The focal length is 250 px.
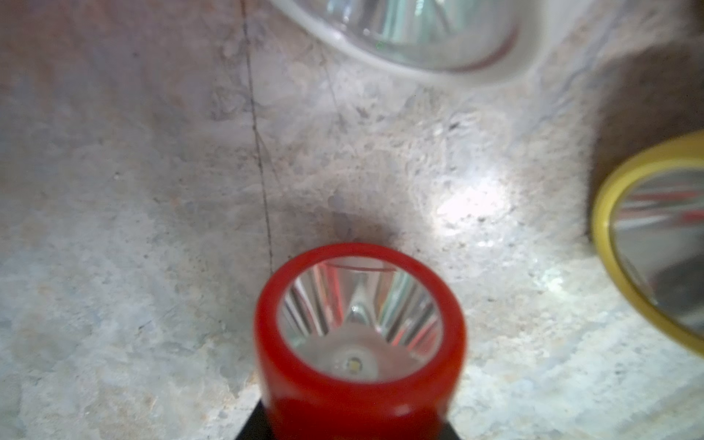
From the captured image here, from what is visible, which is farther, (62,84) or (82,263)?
(82,263)

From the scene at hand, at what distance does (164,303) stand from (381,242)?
0.09 metres

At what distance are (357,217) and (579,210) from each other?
0.06 m

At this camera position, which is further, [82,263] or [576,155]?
[82,263]

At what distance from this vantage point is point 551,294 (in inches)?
3.30

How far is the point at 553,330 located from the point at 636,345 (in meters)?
0.03

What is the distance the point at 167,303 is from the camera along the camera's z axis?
3.68 inches

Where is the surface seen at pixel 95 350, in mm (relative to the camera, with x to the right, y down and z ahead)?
(-112, 54, 104)

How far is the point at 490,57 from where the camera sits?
59 mm

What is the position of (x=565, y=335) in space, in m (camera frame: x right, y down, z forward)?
(0.078, 0.039, 0.090)

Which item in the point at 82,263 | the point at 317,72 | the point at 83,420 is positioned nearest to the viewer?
the point at 317,72

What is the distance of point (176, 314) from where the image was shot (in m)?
0.10

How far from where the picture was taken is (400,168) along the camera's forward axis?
0.232 ft

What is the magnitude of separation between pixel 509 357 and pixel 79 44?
16.4cm

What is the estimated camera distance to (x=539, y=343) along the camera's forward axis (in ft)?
0.30

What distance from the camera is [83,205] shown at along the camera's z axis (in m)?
0.08

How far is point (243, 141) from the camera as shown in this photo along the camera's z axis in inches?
2.79
